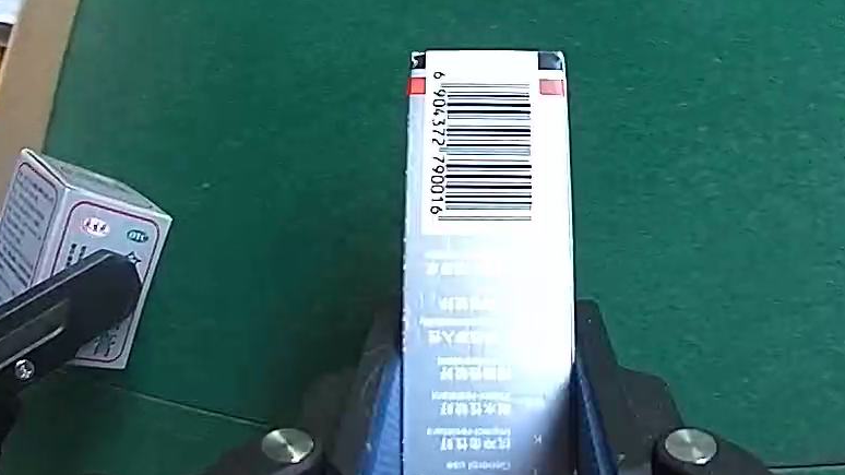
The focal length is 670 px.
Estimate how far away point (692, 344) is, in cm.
14.8
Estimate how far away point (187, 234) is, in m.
0.210
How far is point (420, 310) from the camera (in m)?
0.103
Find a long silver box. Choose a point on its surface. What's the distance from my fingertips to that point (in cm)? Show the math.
Where the fingertips would meet: at (493, 330), depth ≈ 12.9 cm
Long silver box: at (489, 275), depth ≈ 10.5 cm
Ahead = object depth - fingertip depth = 10.5 - 12.9 = -2.4 cm
Right of the fingertips ≈ -0.1 cm
Down from the fingertips ≈ -1.6 cm
Distance = √(ahead² + right² + down²) = √((-2.4)² + (-0.1)² + (-1.6)²) = 2.9 cm
